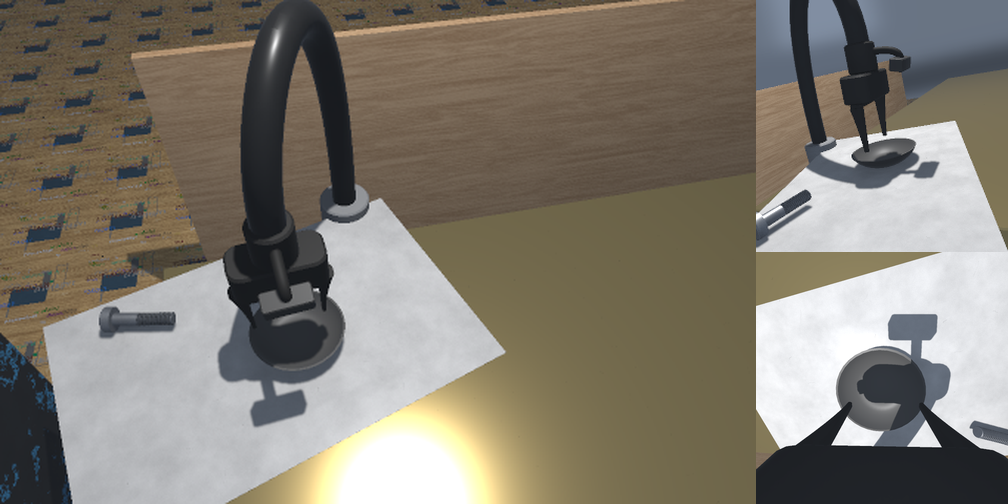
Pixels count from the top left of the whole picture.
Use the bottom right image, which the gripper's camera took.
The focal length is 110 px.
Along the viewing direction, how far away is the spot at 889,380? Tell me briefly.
The spot at 889,380 appears at a camera distance of 18.6 cm.
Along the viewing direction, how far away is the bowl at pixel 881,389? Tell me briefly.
The bowl at pixel 881,389 appears at a camera distance of 19.1 cm.
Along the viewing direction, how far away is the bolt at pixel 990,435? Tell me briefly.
The bolt at pixel 990,435 appears at a camera distance of 18.5 cm.
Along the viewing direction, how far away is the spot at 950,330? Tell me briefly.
The spot at 950,330 appears at a camera distance of 16.6 cm.
